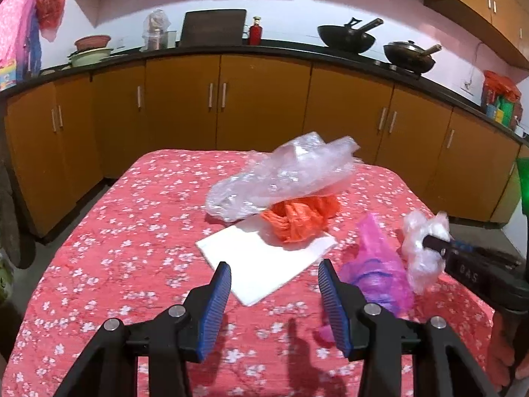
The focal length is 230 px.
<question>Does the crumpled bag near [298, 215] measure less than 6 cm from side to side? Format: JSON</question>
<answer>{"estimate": true}</answer>
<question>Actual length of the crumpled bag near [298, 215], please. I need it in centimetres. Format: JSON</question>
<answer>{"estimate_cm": 8.1}</answer>
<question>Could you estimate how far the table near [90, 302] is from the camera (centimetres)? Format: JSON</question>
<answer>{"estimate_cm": 14.4}</answer>
